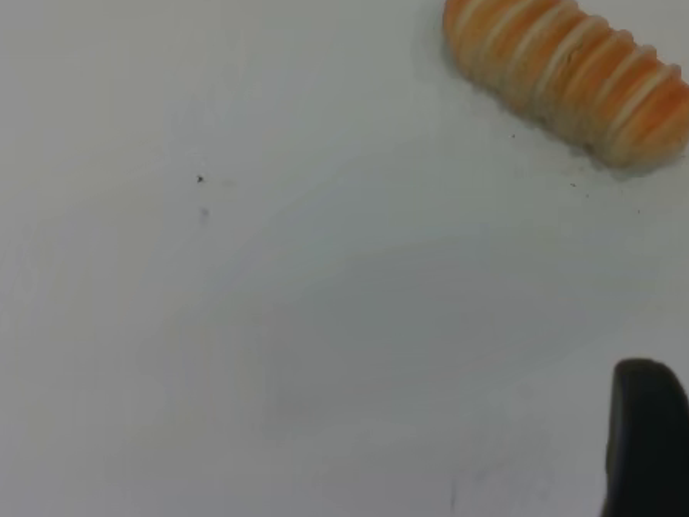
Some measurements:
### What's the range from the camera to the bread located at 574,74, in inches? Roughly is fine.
18 inches from the camera.

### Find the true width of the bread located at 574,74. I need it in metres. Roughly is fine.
Probably around 0.06 metres.

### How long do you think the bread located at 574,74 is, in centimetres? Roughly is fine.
I'd guess 14 centimetres.

